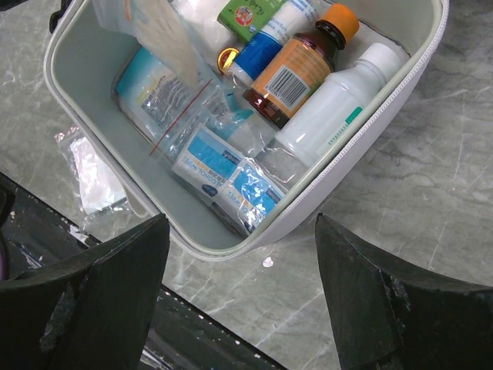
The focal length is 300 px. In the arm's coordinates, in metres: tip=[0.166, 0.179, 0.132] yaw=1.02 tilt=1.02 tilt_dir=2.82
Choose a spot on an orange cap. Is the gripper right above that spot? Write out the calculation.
Orange cap: at (340, 15)
Going straight down, the gripper lands at: (269, 220)
Error right in the image ≈ 0.044 m
Error up in the image ≈ 0.152 m
Image right, in the arm's axes = (cos(yaw), sin(yaw)) = (cos(1.02), sin(1.02)) = (0.523, 0.852)
Image up, in the arm's axes = (-sin(yaw), cos(yaw)) = (-0.852, 0.523)
Move = error right × image right + error up × image up = 0.044 × (0.523, 0.852) + 0.152 × (-0.852, 0.523) = (-0.106, 0.117) m
New position = tip + move = (0.166, 0.179) + (-0.106, 0.117) = (0.060, 0.296) m
Length of the move = √((-0.106)² + 0.117²) = 0.158 m
Lined up (within 0.02 m)? 0.158 ≥ 0.02, so no
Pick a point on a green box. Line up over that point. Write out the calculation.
Green box: at (245, 17)
Going straight down, the gripper lands at: (269, 220)
Error right in the image ≈ -0.033 m
Error up in the image ≈ 0.169 m
Image right, in the arm's axes = (cos(yaw), sin(yaw)) = (cos(1.02), sin(1.02)) = (0.523, 0.852)
Image up, in the arm's axes = (-sin(yaw), cos(yaw)) = (-0.852, 0.523)
Move = error right × image right + error up × image up = -0.033 × (0.523, 0.852) + 0.169 × (-0.852, 0.523) = (-0.161, 0.060) m
New position = tip + move = (0.166, 0.179) + (-0.161, 0.060) = (0.005, 0.239) m
Length of the move = √((-0.161)² + 0.060²) = 0.172 m
Lined up before moving (within 0.02 m)? 0.172 ≥ 0.02, so no
